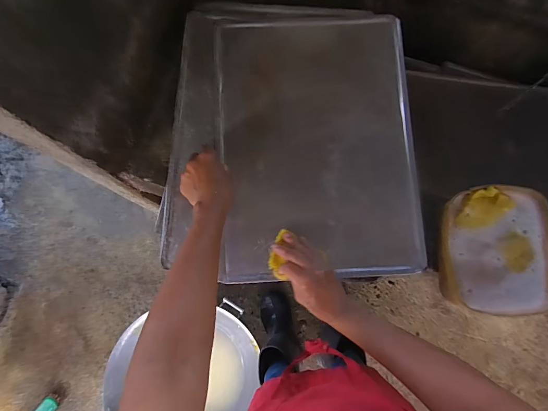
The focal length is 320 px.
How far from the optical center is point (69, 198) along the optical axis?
4.344 ft

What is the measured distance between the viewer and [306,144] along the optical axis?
1.783 feet

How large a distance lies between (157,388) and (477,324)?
4.235 ft

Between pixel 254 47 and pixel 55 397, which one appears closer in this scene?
pixel 254 47

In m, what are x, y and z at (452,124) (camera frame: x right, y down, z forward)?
(0.468, -0.211, 0.837)

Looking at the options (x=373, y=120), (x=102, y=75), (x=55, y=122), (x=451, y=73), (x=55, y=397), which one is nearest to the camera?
(x=55, y=122)

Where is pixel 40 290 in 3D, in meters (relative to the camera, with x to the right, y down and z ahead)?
(-0.893, 0.328, 1.257)

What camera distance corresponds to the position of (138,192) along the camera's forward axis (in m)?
0.668

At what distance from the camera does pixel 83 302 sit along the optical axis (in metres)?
1.239

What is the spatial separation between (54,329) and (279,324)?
826 mm

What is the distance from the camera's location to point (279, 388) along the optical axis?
0.591m

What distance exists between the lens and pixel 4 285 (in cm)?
123.0

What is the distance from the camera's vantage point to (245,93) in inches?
22.14

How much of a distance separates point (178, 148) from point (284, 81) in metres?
0.216

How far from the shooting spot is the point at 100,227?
1.305 metres

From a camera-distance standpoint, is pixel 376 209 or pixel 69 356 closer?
pixel 376 209

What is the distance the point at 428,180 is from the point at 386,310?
21.59 inches

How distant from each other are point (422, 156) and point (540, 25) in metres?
0.361

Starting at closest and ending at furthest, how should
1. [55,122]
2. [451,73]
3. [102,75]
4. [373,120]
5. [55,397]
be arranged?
1. [55,122]
2. [102,75]
3. [373,120]
4. [451,73]
5. [55,397]

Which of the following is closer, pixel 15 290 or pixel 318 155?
pixel 318 155

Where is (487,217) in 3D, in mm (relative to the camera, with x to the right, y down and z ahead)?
(351, 20, 514)

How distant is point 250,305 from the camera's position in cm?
120.5

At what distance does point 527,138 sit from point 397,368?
2.198 feet
